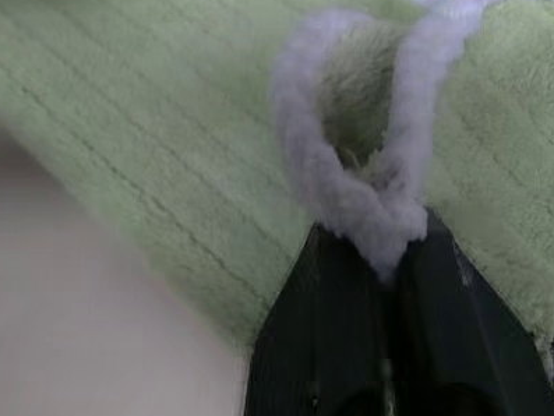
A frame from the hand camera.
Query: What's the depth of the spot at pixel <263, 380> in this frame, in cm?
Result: Roughly 6.5 cm.
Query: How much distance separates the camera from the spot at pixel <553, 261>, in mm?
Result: Roughly 91 mm.
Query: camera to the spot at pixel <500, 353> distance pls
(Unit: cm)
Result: 6.3 cm, roughly.
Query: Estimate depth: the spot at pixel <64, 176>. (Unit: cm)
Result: It's about 11.8 cm away.
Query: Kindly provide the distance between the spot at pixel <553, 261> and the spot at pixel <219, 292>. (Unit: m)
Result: The distance is about 0.058 m.
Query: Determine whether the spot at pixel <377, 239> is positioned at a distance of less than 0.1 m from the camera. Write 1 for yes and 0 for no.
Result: 1
